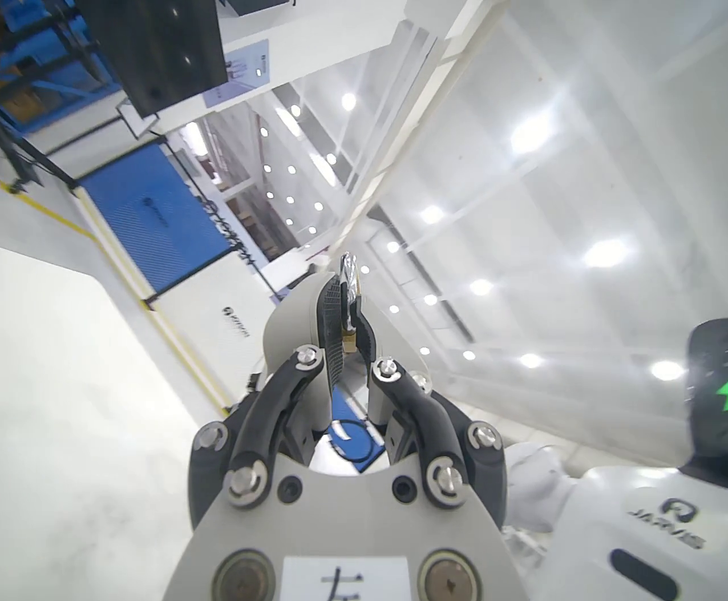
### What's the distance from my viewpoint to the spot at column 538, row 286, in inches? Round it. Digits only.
317

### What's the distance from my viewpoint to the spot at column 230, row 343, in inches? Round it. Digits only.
118

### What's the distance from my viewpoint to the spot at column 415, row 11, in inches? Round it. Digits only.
151

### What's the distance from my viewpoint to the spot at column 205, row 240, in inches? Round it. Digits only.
115

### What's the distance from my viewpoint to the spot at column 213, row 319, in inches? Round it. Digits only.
116

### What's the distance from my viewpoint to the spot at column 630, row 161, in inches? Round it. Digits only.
211

